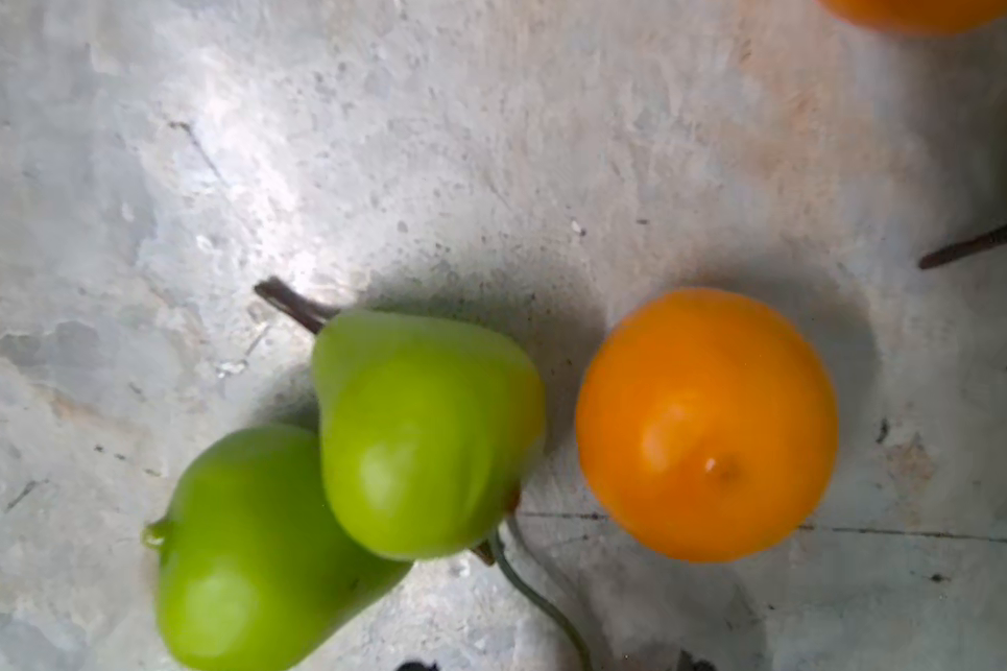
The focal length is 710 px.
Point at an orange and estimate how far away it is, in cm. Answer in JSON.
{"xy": [705, 402], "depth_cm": 7.8}
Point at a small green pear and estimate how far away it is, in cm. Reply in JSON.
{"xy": [428, 389], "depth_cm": 8.3}
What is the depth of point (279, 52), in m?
0.098
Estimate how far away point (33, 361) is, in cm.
11.1
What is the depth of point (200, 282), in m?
0.107
